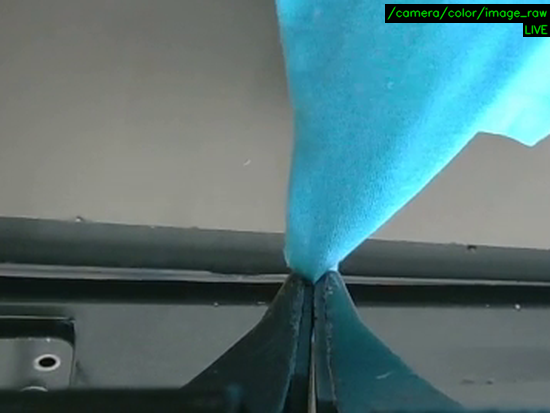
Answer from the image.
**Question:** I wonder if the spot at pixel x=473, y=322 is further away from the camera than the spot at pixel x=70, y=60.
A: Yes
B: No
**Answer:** A

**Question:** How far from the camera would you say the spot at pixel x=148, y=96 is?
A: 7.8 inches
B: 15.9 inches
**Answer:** A

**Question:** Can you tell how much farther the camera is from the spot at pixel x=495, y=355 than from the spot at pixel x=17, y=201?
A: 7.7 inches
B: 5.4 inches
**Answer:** B

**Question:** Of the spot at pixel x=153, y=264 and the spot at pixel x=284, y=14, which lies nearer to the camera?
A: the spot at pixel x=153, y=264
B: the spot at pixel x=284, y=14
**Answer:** B

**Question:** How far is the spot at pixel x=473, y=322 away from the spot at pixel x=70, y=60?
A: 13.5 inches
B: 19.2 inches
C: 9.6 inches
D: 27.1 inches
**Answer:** C

